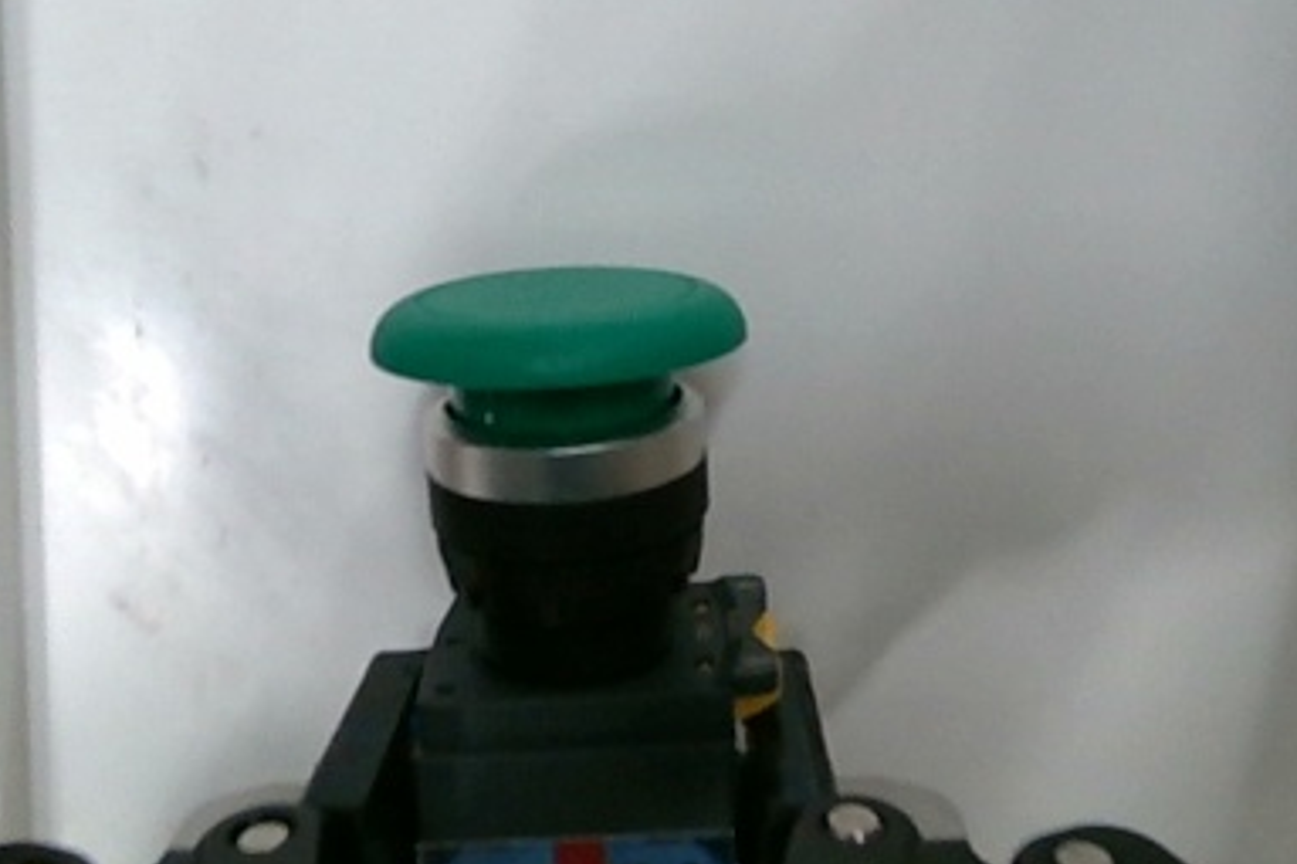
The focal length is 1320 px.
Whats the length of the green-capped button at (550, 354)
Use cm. 3.7
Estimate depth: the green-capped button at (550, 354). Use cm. 13.0
